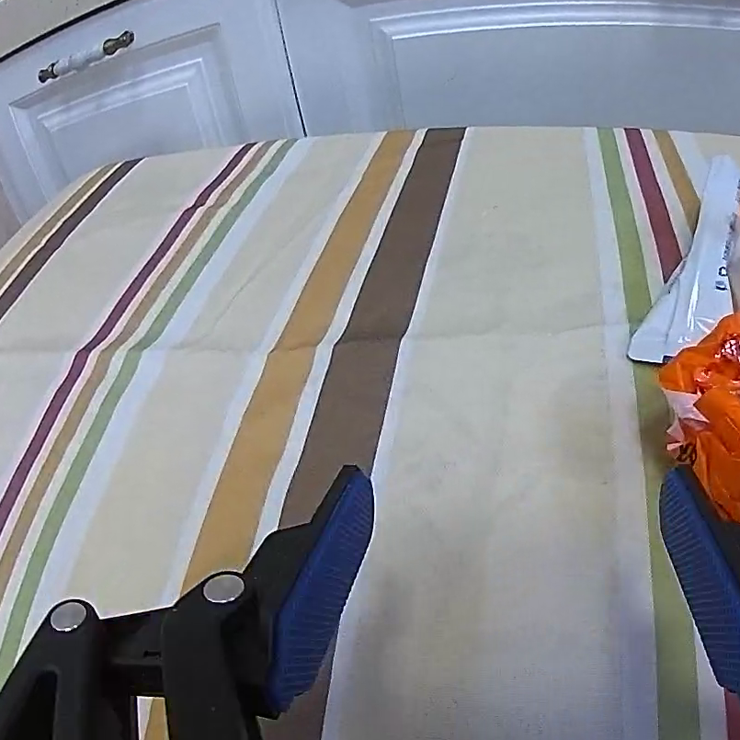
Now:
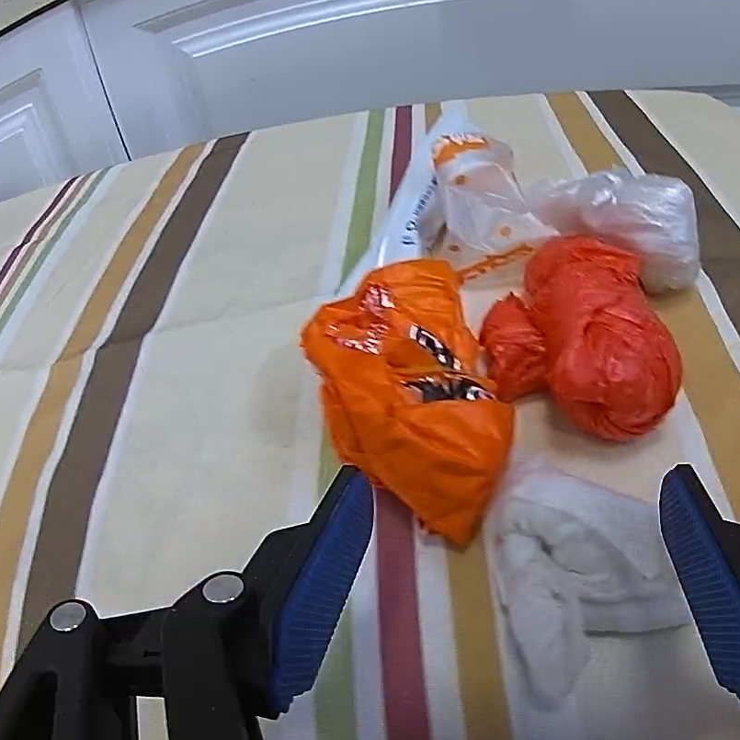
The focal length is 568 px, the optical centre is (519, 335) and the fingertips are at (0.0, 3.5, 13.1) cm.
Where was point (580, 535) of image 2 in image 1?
out of view
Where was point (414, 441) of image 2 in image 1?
out of view
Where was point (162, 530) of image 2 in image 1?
[452, 562]
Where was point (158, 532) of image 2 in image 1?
[447, 564]
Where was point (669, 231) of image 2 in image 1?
out of view
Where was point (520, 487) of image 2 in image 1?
out of view
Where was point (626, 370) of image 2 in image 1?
out of view
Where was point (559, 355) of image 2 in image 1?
out of view
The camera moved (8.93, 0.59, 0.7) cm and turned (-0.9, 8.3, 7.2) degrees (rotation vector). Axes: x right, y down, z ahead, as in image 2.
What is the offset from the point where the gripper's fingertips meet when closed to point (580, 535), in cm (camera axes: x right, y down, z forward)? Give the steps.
Match in image 1: out of view, so can't triangulate
Depth ≈ 12.6 cm
Right of the camera ≈ 1.4 cm
Down from the camera ≈ 4.6 cm
From the fingertips = (right, down, depth) − fingertips = (1.4, 4.6, 12.6) − (0.0, 3.5, 13.1) = (1.4, 1.1, -0.5) cm
Between the fingers? yes
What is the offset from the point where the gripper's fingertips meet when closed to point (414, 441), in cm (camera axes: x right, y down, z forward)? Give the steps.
Match in image 1: out of view, so can't triangulate
Depth ≈ 13.9 cm
Right of the camera = (x − centre x) × depth ÷ focal length = (414 − 519) × 13.9 ÷ 568 = -2.6 cm
Down from the camera = (y − centre y) × depth ÷ focal length = (441 − 335) × 13.9 ÷ 568 = 2.6 cm
From the fingertips = (right, down, depth) − fingertips = (-2.6, 2.6, 13.9) − (0.0, 3.5, 13.1) = (-2.6, -0.9, 0.8) cm
Between the fingers? maybe
